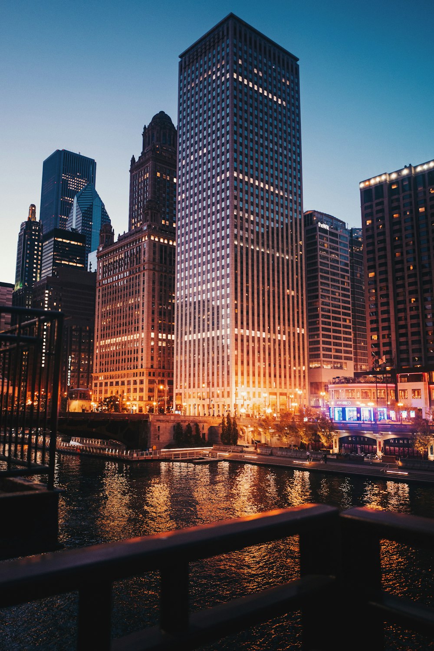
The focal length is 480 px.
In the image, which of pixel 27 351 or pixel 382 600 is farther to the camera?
pixel 27 351

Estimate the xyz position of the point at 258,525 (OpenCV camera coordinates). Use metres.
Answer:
(0.31, 1.53, 3.63)

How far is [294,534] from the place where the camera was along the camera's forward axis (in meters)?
3.88

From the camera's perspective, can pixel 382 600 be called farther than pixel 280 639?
No

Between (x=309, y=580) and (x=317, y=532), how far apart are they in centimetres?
38

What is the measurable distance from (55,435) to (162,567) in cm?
323

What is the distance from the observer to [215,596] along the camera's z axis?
33.2 m

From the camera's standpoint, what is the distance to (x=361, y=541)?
13.2 feet

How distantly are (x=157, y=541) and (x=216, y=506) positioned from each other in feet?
200

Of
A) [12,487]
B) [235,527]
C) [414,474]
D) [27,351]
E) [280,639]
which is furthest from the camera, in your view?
[414,474]

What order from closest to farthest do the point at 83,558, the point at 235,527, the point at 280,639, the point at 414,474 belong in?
the point at 83,558, the point at 235,527, the point at 280,639, the point at 414,474

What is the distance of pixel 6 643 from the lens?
93.1 feet

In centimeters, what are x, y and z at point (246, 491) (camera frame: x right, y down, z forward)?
(440, 2458, 7038)

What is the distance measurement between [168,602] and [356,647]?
71.8 inches

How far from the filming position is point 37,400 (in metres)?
9.87

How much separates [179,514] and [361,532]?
56.4 metres

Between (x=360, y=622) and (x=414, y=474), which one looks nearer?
(x=360, y=622)

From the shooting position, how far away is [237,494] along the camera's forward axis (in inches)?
2682

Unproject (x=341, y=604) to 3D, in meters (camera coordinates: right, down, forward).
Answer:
(1.06, 2.38, 4.04)

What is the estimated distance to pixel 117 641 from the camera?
10.0 ft

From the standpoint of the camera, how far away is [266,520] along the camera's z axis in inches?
146

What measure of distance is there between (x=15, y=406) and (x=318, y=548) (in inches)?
324

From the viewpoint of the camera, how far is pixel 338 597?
13.3 feet
